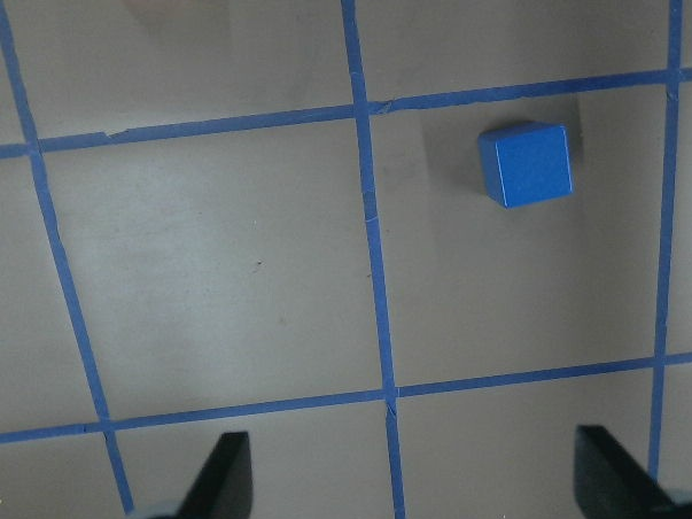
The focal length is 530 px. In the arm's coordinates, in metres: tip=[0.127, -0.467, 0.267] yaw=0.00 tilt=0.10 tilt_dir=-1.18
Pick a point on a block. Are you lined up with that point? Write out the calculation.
Block: at (526, 167)
Spot straight below the gripper: (371, 251)
Gap right in the image ~ 0.105 m
Gap up in the image ~ 0.066 m
Image right, in the arm's axes = (cos(yaw), sin(yaw)) = (cos(0.00), sin(0.00)) = (1.000, 0.000)
Image up, in the arm's axes = (-sin(yaw), cos(yaw)) = (0.000, 1.000)
Move = gap right * image right + gap up * image up = 0.105 * (1.000, 0.000) + 0.066 * (0.000, 1.000) = (0.105, 0.066) m
New position = tip + move = (0.127, -0.467) + (0.105, 0.066) = (0.232, -0.401) m
Length of the move = sqrt(0.105**2 + 0.066**2) = 0.124 m
Lined up (within 0.02 m)? 0.124 >= 0.02, so no
